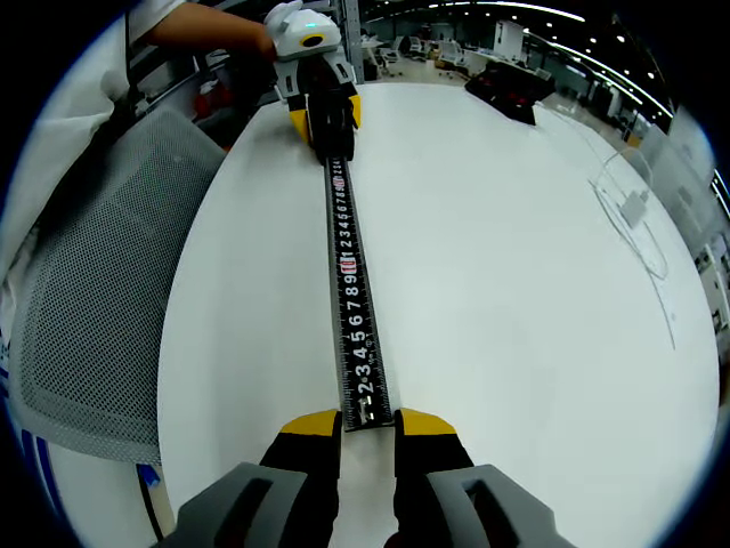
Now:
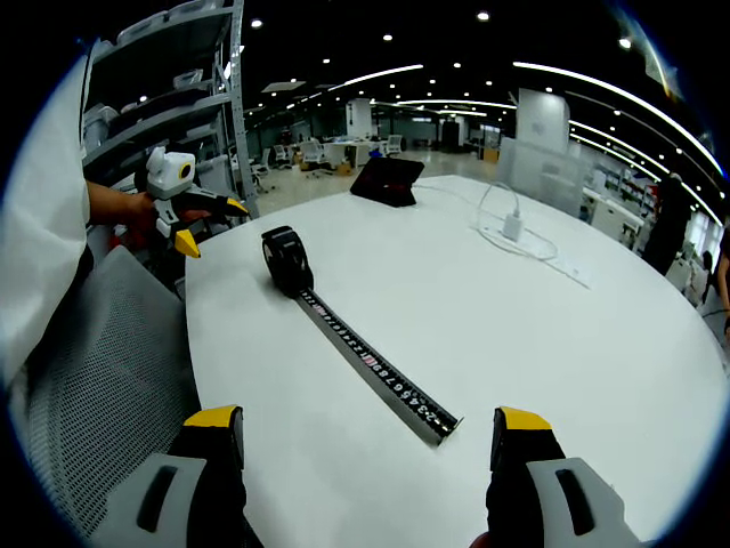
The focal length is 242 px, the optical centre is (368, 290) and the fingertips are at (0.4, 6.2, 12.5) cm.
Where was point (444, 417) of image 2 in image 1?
[381, 399]
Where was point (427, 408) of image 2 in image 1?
[369, 372]
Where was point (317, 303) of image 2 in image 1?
[343, 175]
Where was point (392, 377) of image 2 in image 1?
[359, 302]
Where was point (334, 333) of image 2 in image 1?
[332, 215]
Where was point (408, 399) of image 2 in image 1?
[357, 344]
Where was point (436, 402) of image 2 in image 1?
[384, 372]
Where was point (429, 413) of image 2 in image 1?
[366, 382]
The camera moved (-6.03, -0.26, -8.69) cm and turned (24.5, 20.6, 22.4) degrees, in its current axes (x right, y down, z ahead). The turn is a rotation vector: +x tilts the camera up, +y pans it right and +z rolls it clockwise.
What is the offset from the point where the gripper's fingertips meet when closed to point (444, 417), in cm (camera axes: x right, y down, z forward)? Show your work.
In image 1: (381, 399)
Lens distortion: too large to triangulate
Depth by eye ≈ 16.9 cm
Right of the camera ≈ 6.2 cm
Down from the camera ≈ 10.2 cm
Offset = (right, down, depth) - fingertips = (6.2, 10.2, 16.9) - (0.4, 6.2, 12.5) = (5.8, 4.0, 4.4) cm
Would the fingertips close on that exact spot? no
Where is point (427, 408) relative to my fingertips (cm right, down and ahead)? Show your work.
In image 1: (369, 372)
Lens distortion: too large to triangulate
Depth by eye ≈ 17.8 cm
Right of the camera ≈ 4.9 cm
Down from the camera ≈ 9.6 cm
Offset = (right, down, depth) - fingertips = (4.9, 9.6, 17.8) - (0.4, 6.2, 12.5) = (4.5, 3.4, 5.3) cm
Would the fingertips close on that exact spot? no
